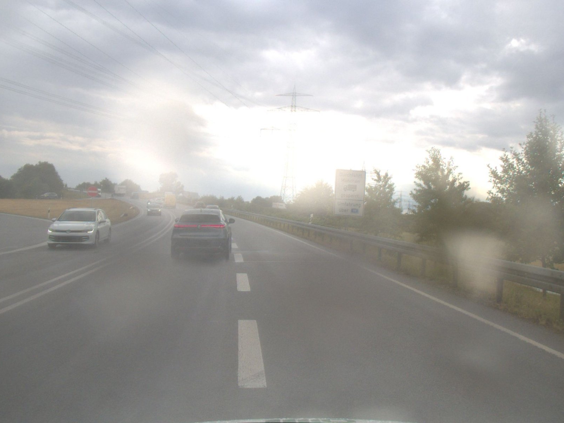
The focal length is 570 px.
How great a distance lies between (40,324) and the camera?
24.9 ft

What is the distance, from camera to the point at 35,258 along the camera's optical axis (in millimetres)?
17218

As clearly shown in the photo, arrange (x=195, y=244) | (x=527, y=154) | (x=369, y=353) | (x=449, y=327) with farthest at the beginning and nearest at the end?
(x=527, y=154), (x=195, y=244), (x=449, y=327), (x=369, y=353)

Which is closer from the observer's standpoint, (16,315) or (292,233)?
(16,315)

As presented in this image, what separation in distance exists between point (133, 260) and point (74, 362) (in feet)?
33.2

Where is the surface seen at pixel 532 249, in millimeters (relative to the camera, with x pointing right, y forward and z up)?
(7662, 17430, -1118)

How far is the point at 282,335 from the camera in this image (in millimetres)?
7059

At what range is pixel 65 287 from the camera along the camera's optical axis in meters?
11.2

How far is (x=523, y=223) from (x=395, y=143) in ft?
39.9

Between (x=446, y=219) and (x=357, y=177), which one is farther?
(x=357, y=177)

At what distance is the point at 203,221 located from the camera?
52.7 ft

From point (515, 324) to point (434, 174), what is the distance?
21.4m

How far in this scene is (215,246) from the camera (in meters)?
16.1

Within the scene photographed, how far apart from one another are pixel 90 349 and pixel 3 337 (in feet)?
4.48

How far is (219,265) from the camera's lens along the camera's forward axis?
1603 centimetres

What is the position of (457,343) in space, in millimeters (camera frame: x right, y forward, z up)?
(2086, 6768, -1490)

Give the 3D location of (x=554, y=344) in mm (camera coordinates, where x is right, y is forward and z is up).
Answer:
(3228, 6755, -1502)

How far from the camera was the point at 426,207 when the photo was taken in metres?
28.9

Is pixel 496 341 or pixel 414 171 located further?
pixel 414 171

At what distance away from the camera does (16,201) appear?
39.2 m

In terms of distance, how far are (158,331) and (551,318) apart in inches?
225

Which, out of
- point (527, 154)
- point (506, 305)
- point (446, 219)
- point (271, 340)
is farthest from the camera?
point (446, 219)

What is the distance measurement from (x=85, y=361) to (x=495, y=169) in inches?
636
